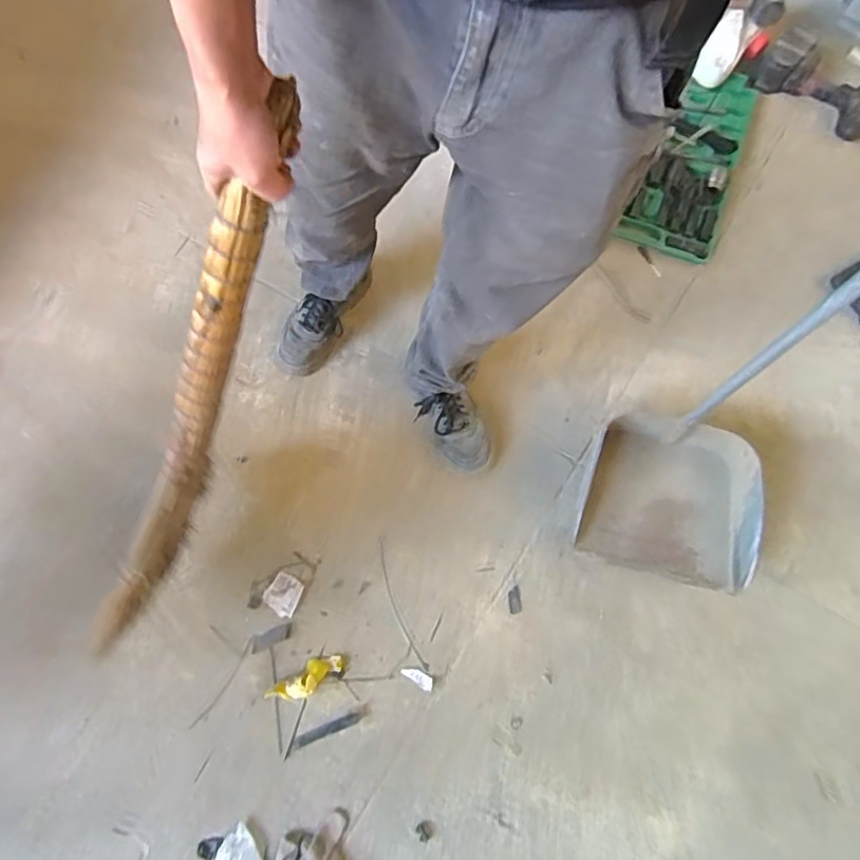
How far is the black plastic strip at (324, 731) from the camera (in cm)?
97.2
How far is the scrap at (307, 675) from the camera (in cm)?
98.8
